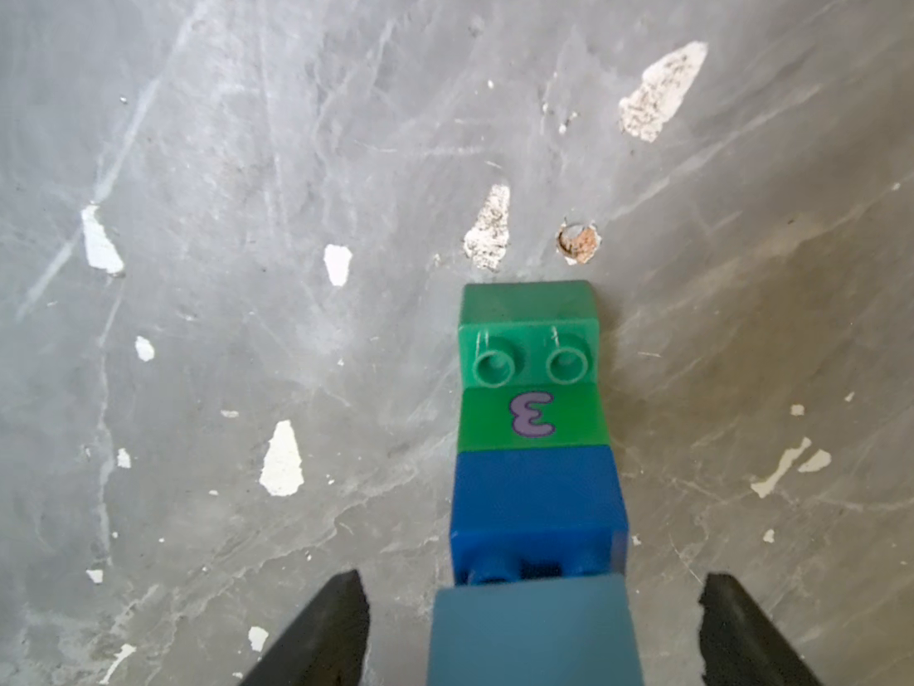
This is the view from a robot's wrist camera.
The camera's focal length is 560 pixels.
Fingertips to the light blue square plastic brick located at (532, 655), what's the distance?

Distance is 8mm.

